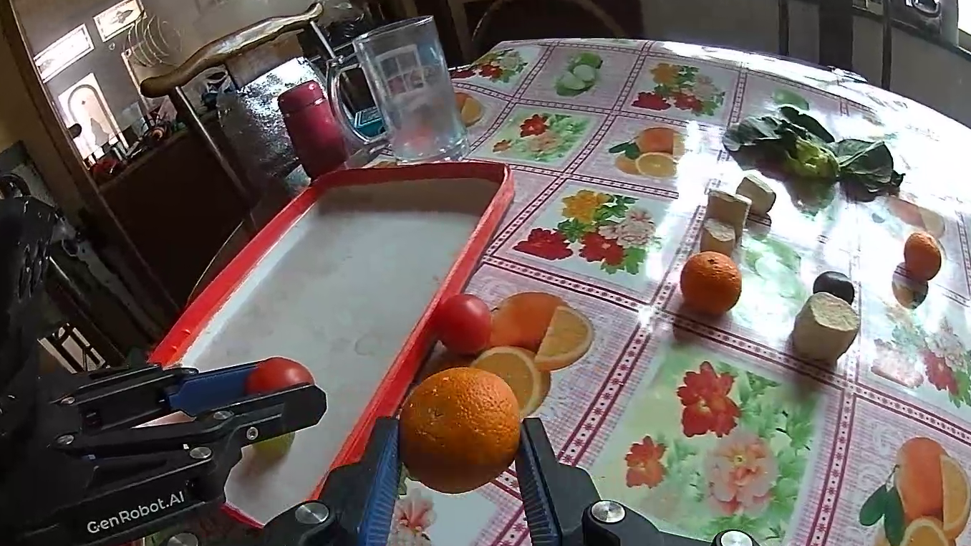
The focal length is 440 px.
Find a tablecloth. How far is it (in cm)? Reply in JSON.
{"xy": [767, 453], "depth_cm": 15.6}
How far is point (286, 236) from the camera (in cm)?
38.6
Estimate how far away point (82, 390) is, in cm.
14.1
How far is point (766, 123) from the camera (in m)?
0.315
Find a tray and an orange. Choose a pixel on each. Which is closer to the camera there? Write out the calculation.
Tray: at (466, 260), depth ~ 26.6 cm
Orange: at (460, 428), depth ~ 10.8 cm
Compare the depths: 10.8 < 26.6
Answer: orange
